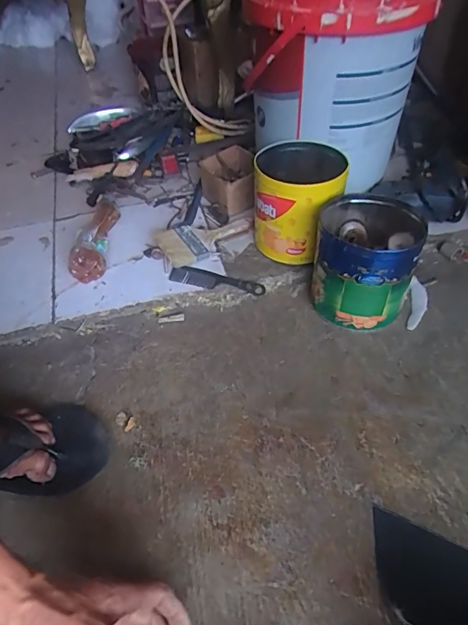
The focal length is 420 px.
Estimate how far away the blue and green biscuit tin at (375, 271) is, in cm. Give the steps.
Edges: (369, 194), (369, 331)
True size ≈ 21.3 cm
Size in the image = 331 − 194 = 137 px
Depth = focal length × true size ÷ size in the image = 420 × 21.3 ÷ 137 = 65.3 cm
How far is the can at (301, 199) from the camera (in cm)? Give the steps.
Edges: (301, 140), (301, 265)
True size ≈ 21.8 cm
Size in the image = 265 − 140 = 125 px
Depth = focal length × true size ÷ size in the image = 420 × 21.8 ÷ 125 = 73.2 cm
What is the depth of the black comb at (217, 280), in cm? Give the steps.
Edges: (170, 271), (265, 293)
True size ≈ 16.6 cm
Size in the image = √((265 − 170)² + (293 − 271)²) = 98 px
Depth = focal length × true size ÷ size in the image = 420 × 16.6 ÷ 98 = 71.1 cm
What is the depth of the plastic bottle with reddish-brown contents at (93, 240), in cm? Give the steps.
Edges: (105, 196), (81, 282)
True size ≈ 16.0 cm
Size in the image = √((105 − 81)² + (282 − 196)²) = 89 px
Depth = focal length × true size ÷ size in the image = 420 × 16.0 ÷ 89 = 75.5 cm
